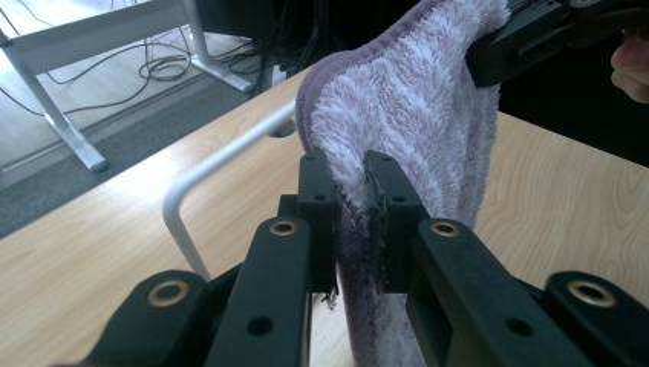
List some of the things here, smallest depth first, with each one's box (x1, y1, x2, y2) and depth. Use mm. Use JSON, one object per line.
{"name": "white metal desk frame", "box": [162, 99, 295, 280], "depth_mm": 376}
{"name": "white metal desk frame", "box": [3, 0, 251, 171], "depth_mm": 1250}
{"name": "black cable", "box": [298, 0, 323, 70], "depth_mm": 1525}
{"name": "black cable", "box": [279, 0, 297, 41], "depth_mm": 1708}
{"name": "black cable", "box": [64, 41, 191, 115], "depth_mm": 1867}

